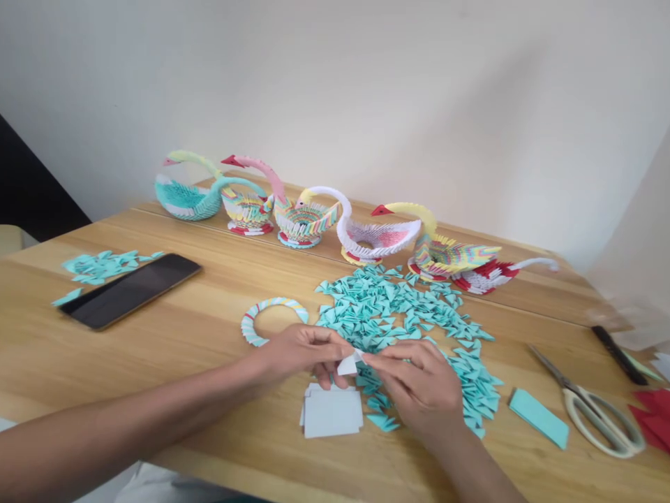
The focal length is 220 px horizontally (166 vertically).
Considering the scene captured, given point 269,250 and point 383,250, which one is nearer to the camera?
point 383,250

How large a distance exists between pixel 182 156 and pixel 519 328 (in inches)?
31.04

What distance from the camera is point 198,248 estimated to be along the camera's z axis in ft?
1.44

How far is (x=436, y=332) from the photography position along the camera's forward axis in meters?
0.39

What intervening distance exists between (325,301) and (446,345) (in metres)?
0.22

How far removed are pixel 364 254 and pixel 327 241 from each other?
0.406 ft

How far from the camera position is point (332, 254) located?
1.617 feet

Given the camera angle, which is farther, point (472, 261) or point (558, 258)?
point (558, 258)

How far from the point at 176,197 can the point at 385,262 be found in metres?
0.51

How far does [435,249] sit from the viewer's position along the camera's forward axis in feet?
1.67

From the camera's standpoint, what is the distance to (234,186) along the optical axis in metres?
0.49

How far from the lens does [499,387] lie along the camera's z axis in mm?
326

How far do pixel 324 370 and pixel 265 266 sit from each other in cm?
26.0

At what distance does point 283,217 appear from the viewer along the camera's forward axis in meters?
0.44

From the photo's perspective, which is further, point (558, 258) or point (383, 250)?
point (558, 258)

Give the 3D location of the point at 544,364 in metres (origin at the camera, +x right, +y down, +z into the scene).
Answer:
(0.351, 0.251, 0.373)

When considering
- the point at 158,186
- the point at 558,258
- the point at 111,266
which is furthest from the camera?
the point at 558,258

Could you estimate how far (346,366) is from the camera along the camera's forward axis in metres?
0.24

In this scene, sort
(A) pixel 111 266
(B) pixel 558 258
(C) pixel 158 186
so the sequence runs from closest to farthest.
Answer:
(A) pixel 111 266, (C) pixel 158 186, (B) pixel 558 258

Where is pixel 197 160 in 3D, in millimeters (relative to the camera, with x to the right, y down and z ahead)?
(-266, -232, 417)

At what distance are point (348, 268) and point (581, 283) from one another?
67.2 cm

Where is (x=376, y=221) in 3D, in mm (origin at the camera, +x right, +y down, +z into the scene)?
(127, -123, 673)

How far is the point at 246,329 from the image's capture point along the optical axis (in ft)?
1.03
